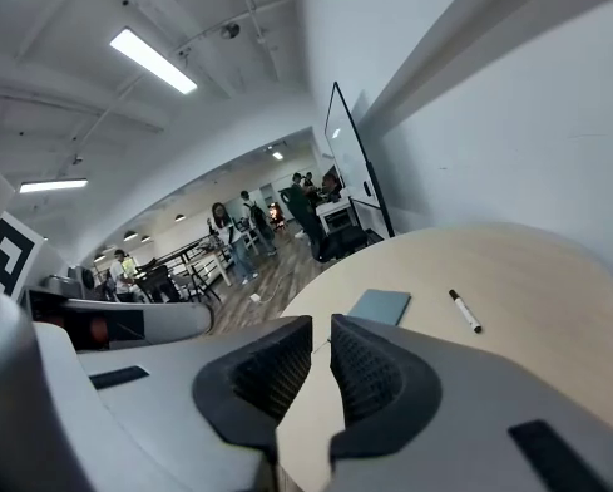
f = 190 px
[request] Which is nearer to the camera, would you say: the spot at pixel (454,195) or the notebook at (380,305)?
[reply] the notebook at (380,305)
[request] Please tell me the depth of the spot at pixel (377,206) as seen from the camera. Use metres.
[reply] 1.261 metres
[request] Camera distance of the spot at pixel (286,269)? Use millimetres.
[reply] 3642 millimetres
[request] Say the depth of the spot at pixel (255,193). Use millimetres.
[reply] 5118 millimetres
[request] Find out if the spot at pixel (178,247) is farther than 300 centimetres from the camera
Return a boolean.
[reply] true
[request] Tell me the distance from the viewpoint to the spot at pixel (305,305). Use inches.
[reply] 28.9 inches
